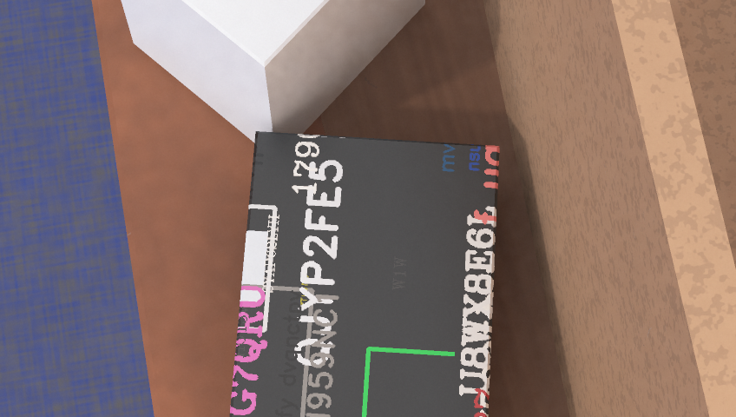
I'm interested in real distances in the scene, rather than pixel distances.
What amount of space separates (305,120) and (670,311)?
196mm

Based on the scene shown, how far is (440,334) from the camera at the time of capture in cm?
48.5

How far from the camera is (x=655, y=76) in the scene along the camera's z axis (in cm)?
35.9

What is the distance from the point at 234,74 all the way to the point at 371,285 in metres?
0.07

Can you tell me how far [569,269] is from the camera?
46.9 cm

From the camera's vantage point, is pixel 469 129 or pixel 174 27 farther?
pixel 469 129

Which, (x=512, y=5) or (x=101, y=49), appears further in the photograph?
(x=101, y=49)

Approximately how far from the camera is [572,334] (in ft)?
1.58

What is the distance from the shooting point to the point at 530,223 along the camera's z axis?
0.53 meters

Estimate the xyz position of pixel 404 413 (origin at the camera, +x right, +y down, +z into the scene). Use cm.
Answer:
(1.0, 5.5, 47.8)

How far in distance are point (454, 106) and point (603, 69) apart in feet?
0.52

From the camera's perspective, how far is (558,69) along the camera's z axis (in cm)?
43.9

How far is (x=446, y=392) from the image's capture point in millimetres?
480

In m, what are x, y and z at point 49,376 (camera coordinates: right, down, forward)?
(-0.220, 0.116, 1.235)

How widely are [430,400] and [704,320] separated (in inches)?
5.82

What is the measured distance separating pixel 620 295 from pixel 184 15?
0.495ft

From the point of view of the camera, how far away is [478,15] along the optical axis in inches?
21.68

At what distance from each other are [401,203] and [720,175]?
0.10 metres

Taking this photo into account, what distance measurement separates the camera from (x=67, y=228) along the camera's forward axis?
4.170ft

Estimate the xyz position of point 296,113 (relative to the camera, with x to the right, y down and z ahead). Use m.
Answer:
(-0.021, -0.028, 0.518)
